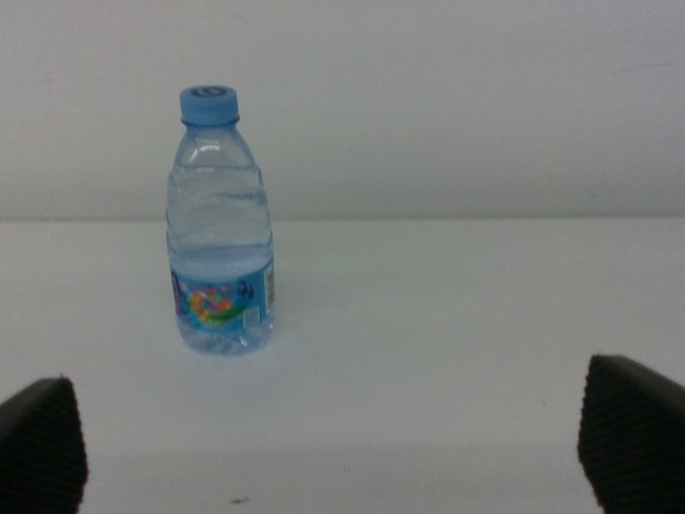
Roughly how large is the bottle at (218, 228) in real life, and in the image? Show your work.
Actual size ~ 16.0 cm
Endpoints: (209, 87), (227, 354)
Size in pixels = sqrt((227 - 209)**2 + (354 - 87)**2) = 268 px
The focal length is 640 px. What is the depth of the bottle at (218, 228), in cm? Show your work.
Distance = focal length * actual size / size in pixels = 640 * 16.0 / 268 = 38.2 cm
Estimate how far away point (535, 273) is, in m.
0.527
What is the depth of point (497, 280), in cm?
51.8
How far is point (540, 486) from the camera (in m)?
0.339
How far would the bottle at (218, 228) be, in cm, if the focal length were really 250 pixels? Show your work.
Distance = focal length * actual size / size in pixels = 250 * 16.0 / 268 = 14.9 cm
